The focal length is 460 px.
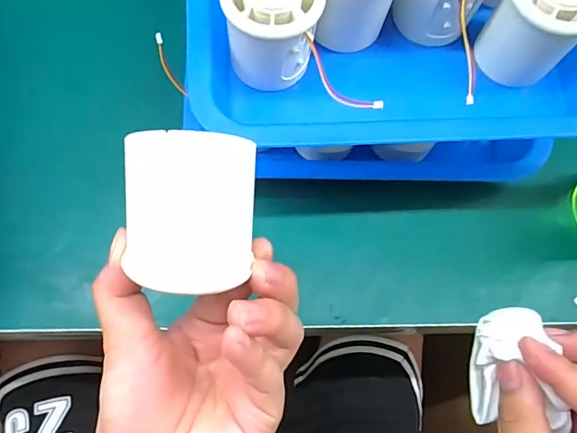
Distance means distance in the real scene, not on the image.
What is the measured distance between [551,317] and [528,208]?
82 millimetres

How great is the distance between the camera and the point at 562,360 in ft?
0.715

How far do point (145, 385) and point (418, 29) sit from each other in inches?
10.77

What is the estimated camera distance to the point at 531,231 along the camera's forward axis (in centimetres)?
35.5

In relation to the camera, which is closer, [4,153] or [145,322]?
[145,322]

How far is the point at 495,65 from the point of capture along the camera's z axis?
320mm

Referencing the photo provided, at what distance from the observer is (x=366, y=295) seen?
0.336 m

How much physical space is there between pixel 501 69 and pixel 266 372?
0.834ft

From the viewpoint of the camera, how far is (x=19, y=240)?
0.350 metres

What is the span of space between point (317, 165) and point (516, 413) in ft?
0.672

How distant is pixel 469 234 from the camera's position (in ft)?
1.170

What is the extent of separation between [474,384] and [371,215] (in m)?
0.147

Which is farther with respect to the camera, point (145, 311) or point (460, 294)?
point (460, 294)

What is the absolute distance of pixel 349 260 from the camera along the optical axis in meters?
0.344

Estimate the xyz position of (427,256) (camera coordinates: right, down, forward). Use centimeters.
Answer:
(10.5, 3.2, 35.2)

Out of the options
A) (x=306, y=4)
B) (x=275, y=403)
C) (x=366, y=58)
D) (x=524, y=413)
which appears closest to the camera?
(x=275, y=403)

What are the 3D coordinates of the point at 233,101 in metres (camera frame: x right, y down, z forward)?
(-0.035, -0.071, 0.299)

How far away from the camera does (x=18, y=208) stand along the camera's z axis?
350 mm

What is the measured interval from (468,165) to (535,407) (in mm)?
186

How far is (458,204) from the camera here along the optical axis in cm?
36.2

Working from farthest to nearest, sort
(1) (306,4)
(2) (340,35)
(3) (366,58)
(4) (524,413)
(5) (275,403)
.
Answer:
(3) (366,58) > (2) (340,35) > (1) (306,4) > (4) (524,413) > (5) (275,403)

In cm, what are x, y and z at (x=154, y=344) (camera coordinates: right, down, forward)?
(-6.0, 5.8, 19.8)

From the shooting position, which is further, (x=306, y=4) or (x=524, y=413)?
(x=306, y=4)
